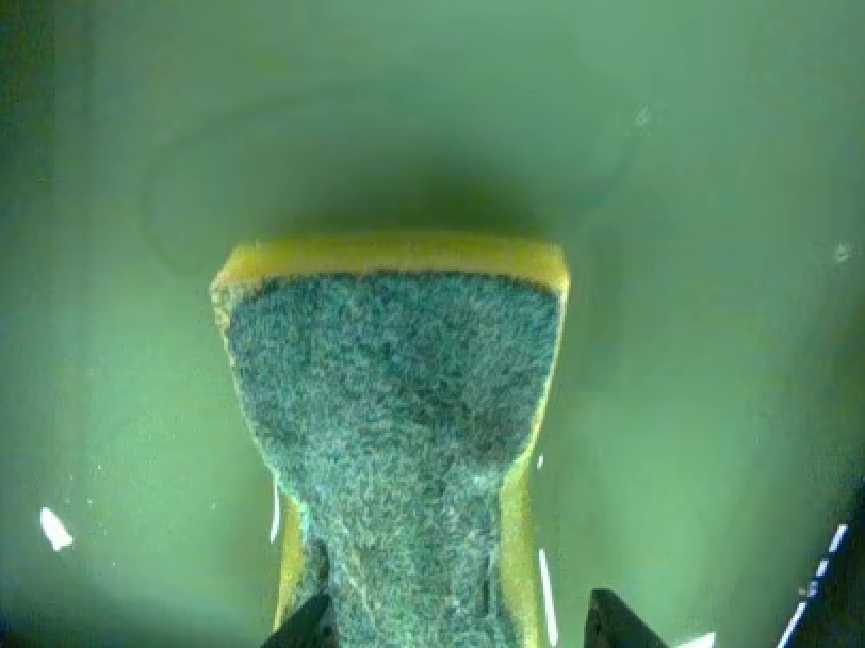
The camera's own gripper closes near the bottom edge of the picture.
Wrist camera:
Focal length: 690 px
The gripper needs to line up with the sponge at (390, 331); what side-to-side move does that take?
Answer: 1.0 centimeters left or so.
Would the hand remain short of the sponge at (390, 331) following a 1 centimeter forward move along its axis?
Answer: yes
